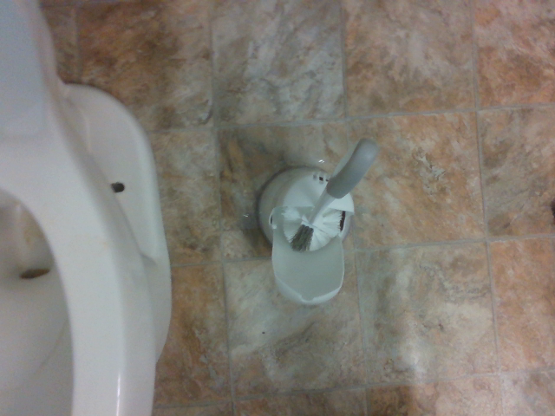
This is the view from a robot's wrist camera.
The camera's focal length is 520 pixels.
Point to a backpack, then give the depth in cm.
There isn't a backpack in this view.

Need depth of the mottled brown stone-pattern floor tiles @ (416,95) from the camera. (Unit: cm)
It's about 79.6 centimetres away.

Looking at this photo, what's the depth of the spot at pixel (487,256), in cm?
Depth: 79.9 centimetres.

